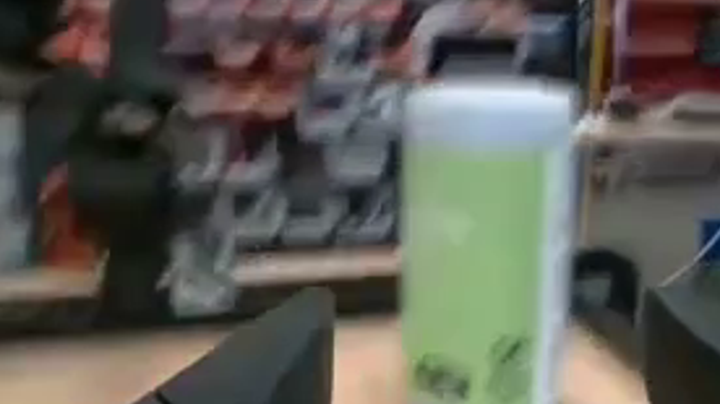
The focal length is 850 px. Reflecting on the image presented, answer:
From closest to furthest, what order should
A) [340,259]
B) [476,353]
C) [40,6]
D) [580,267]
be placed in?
[40,6] → [476,353] → [580,267] → [340,259]

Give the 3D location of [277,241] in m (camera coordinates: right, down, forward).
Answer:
(-0.230, 0.109, 2.429)

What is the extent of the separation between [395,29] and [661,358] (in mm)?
2295

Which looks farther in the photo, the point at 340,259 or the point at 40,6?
the point at 340,259

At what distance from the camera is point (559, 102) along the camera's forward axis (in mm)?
512

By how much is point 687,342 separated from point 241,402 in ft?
0.16

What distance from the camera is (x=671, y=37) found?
492.3 cm

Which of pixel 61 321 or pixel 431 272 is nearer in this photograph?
pixel 431 272

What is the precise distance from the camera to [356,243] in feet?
8.09

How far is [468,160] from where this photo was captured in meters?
0.49

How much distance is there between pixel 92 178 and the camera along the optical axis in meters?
0.67

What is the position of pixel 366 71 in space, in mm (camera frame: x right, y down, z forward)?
(21, -364, 2341)

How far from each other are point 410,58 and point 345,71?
0.19 m

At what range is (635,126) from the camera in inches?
102.43

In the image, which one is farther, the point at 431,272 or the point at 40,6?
the point at 431,272

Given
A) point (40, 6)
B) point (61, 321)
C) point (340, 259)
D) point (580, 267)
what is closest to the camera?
point (40, 6)

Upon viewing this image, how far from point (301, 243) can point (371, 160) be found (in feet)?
1.03

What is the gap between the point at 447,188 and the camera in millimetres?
505

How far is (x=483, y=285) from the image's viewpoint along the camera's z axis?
50.9 cm

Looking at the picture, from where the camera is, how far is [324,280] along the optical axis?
2.619ft

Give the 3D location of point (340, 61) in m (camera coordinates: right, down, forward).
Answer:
(-0.051, -0.391, 2.330)

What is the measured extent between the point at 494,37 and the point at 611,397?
1883mm

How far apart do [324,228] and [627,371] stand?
183.9cm
